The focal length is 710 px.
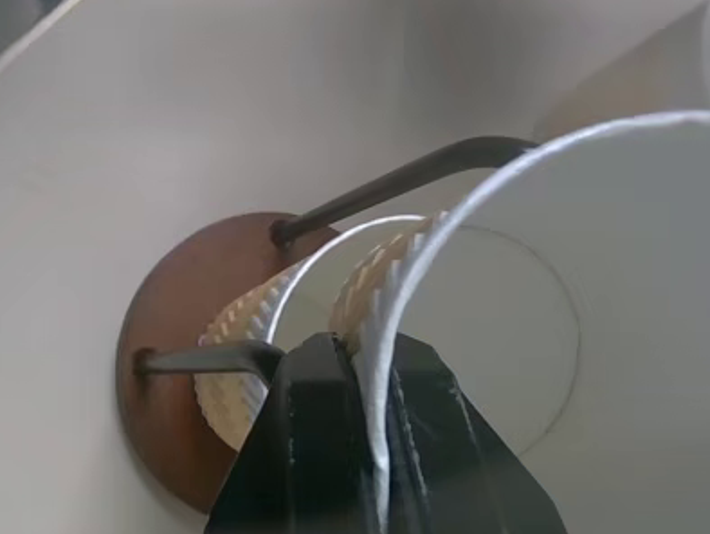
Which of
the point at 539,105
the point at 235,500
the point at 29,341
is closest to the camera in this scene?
the point at 235,500

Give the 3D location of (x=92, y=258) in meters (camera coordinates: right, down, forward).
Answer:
(-0.085, -0.003, 0.223)

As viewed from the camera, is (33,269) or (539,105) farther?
(539,105)

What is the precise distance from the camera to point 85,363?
21.7cm

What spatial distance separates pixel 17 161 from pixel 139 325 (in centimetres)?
6.5

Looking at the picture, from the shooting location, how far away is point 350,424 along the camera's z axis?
6.8 cm

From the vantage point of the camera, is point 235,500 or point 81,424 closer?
point 235,500

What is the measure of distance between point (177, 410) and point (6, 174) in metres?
0.09

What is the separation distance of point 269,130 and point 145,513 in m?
0.14

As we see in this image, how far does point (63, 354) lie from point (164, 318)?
34 mm

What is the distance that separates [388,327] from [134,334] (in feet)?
0.54

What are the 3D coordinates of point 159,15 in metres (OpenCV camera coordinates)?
(-0.069, -0.089, 0.248)

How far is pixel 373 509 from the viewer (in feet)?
0.20

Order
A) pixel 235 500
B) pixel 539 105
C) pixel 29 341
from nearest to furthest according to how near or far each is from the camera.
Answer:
pixel 235 500
pixel 29 341
pixel 539 105

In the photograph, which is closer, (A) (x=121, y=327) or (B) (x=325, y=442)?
(B) (x=325, y=442)

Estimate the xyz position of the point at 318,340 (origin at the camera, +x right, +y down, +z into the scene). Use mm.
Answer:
(-4, 8, 81)

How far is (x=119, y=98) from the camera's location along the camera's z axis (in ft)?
0.77

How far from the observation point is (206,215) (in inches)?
9.58

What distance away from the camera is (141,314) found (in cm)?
22.5

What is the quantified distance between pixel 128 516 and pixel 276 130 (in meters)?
0.14

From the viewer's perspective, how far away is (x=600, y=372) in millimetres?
147

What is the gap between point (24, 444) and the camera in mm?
205

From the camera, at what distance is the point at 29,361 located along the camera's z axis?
0.686 ft
